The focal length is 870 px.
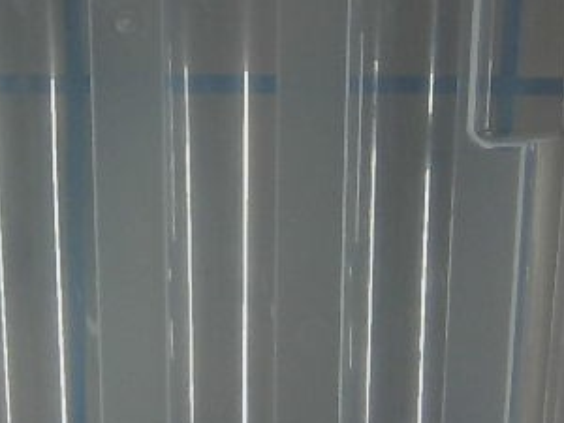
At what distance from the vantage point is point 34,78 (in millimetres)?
448

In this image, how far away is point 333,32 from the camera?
18.61 inches

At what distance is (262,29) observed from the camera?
465 mm

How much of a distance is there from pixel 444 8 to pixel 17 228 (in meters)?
0.261

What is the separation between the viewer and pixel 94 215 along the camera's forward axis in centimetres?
47.0

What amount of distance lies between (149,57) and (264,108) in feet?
0.223

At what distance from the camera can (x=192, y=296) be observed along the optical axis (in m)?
0.491

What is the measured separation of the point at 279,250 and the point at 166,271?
0.211 ft

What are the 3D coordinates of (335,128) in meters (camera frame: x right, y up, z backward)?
(0.029, 0.046, -0.485)

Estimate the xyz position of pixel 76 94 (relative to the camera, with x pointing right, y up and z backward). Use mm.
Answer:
(-109, 62, -454)

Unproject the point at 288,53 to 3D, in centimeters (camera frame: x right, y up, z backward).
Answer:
(0.3, 8.5, -47.1)

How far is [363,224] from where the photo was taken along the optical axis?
0.501 meters

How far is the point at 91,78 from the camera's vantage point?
0.453m

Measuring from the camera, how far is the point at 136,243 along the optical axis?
478 millimetres

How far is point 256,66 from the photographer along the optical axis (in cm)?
46.9
